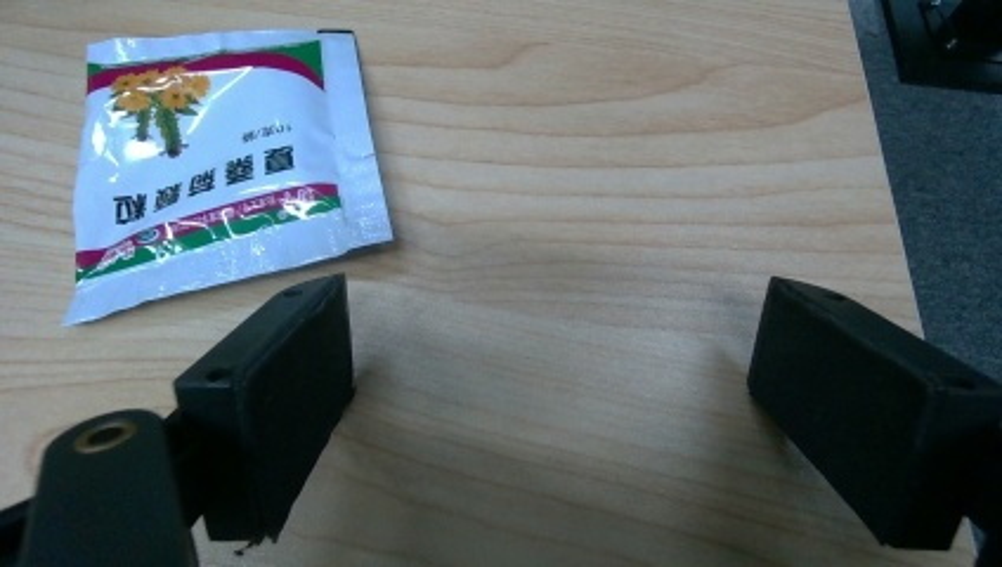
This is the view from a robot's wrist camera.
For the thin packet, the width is 71 mm.
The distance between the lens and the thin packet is 115 mm.
